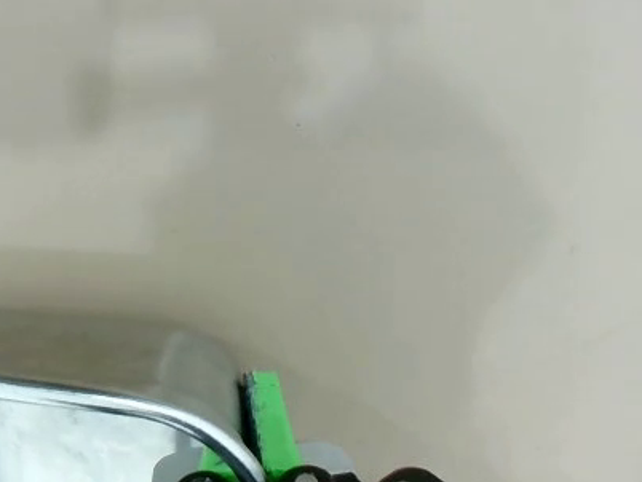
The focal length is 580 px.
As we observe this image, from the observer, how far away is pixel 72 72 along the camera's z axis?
137 mm

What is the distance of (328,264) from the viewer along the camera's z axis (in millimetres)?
155

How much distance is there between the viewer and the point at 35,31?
13.4cm

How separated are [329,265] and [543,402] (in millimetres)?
84

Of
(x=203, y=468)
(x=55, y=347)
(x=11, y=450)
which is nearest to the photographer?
(x=203, y=468)

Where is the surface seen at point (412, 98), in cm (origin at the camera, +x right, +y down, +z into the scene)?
(2.4, -3.7, 14.7)

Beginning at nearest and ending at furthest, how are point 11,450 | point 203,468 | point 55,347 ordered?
point 203,468
point 55,347
point 11,450

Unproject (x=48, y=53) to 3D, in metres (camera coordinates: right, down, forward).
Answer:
(-0.070, -0.051, 0.135)

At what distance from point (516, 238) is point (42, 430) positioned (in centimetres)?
15.2

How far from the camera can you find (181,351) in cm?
13.9

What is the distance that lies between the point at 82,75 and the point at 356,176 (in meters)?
0.076

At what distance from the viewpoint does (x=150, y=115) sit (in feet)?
0.466

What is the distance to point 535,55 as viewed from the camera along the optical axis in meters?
0.147

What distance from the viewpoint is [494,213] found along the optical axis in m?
0.156

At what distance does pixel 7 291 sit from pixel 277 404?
84 millimetres

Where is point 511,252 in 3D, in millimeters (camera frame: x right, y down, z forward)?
(54, 3, 159)

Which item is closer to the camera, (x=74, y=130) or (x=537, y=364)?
(x=74, y=130)

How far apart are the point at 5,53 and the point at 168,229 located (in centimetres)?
6.7

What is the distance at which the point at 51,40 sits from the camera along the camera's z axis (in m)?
0.135

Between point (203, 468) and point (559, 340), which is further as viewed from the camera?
point (559, 340)

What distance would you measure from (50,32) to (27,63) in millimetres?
10

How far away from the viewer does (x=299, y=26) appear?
0.140 metres

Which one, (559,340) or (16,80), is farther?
(559,340)
